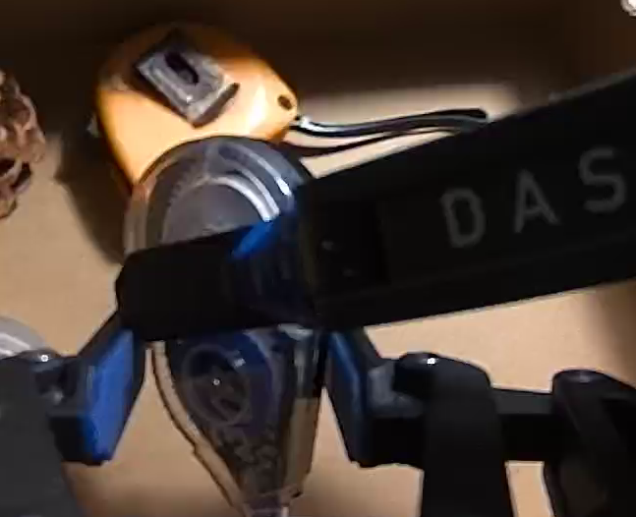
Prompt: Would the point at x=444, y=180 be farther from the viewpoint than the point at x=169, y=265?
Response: No.

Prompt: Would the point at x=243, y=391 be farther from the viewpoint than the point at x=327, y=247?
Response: Yes.

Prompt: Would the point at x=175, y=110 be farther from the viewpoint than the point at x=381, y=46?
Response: No.

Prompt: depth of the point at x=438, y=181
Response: 7.5 centimeters.

